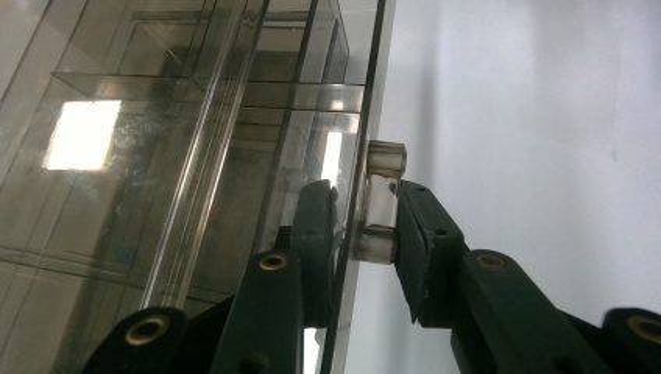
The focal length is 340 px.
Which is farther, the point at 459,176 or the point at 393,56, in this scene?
the point at 393,56

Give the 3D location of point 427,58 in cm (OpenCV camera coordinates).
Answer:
(6.0, -7.8, 20.4)

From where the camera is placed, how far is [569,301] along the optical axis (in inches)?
6.05

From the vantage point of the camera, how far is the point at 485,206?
0.173 m

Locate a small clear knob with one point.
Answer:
(379, 201)

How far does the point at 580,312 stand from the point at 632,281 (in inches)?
1.08

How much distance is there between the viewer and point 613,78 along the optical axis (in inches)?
7.17

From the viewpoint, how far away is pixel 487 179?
0.176 m

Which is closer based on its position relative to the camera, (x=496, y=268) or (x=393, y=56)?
(x=496, y=268)

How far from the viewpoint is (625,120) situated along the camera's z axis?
0.174m

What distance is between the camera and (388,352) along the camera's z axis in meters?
0.159

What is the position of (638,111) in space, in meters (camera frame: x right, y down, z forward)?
(0.161, -0.039, 0.175)

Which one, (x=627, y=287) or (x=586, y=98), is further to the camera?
(x=586, y=98)

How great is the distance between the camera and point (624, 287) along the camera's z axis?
152 mm

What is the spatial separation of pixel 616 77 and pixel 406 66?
0.113 meters

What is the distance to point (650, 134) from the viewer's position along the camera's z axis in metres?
0.170

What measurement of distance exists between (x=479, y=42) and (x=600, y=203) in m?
0.111

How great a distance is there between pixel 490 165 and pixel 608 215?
0.058 meters
